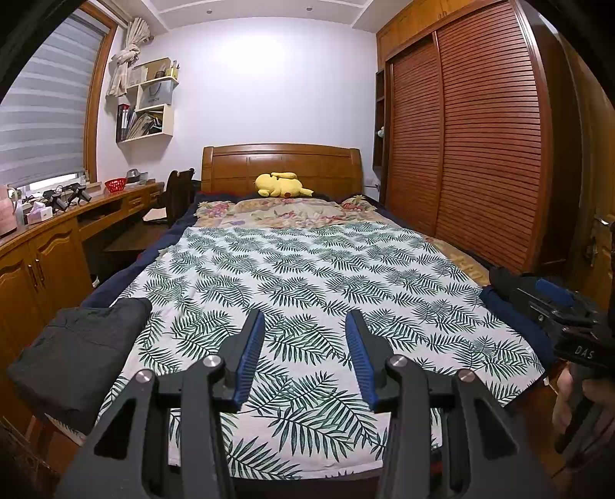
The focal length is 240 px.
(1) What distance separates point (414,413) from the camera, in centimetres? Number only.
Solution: 5.0
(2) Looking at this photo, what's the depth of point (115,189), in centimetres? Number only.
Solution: 138.3
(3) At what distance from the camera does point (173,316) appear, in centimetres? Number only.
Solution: 49.6
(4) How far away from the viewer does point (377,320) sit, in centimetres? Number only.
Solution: 55.3
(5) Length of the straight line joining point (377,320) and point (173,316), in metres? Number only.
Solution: 0.503
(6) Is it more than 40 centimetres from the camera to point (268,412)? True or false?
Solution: false
